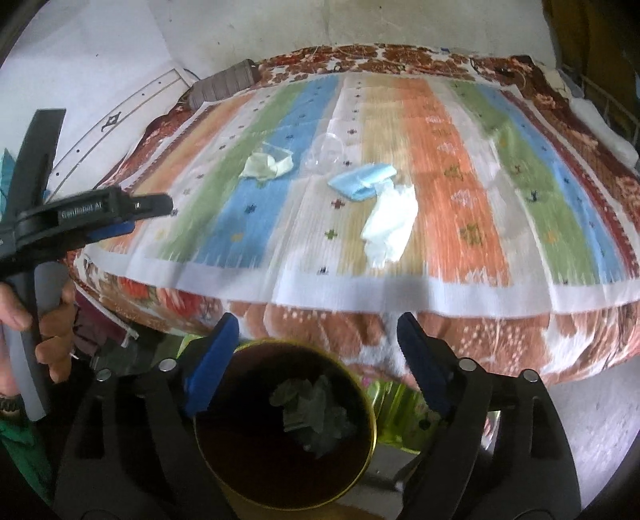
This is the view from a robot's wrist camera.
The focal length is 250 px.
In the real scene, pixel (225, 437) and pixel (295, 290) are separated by 273 mm, point to point.
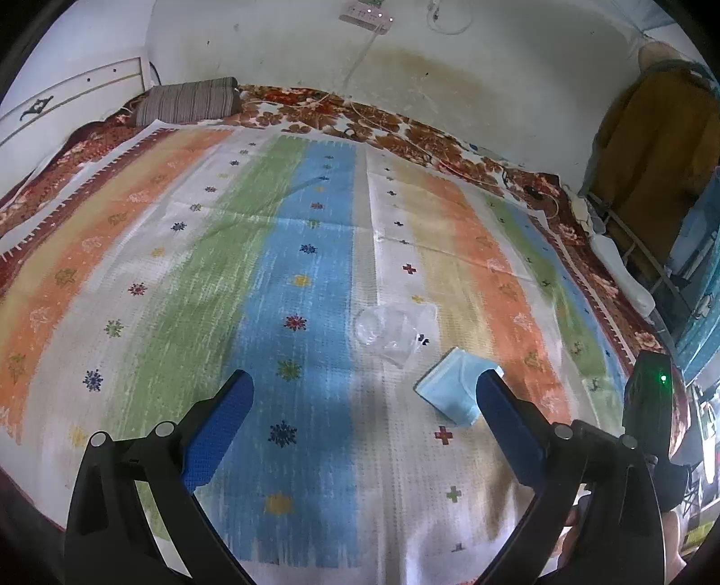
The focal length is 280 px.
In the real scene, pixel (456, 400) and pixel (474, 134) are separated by 1078 mm, point to point.
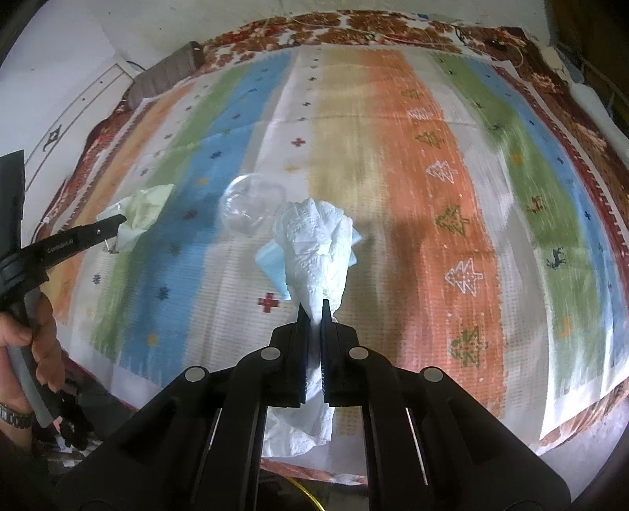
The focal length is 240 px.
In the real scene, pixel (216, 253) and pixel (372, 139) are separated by 253 mm, point to point.
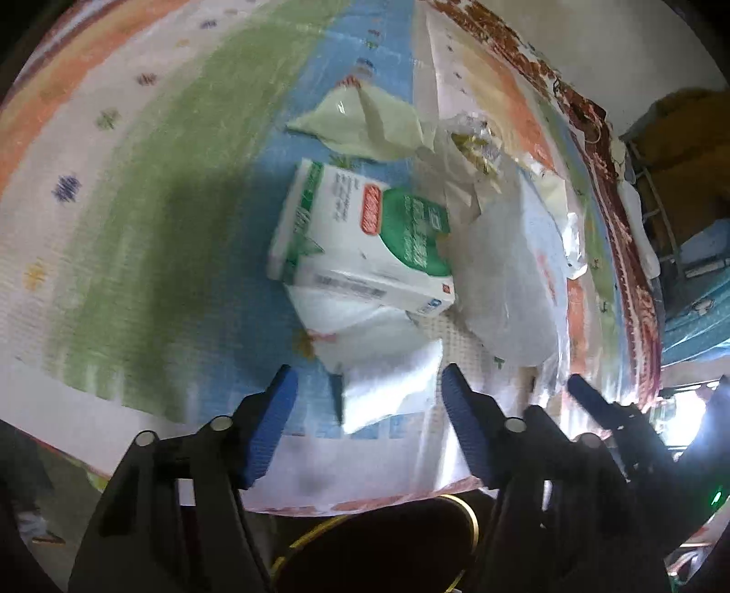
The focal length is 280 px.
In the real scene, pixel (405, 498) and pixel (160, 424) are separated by 159 mm, point to point.
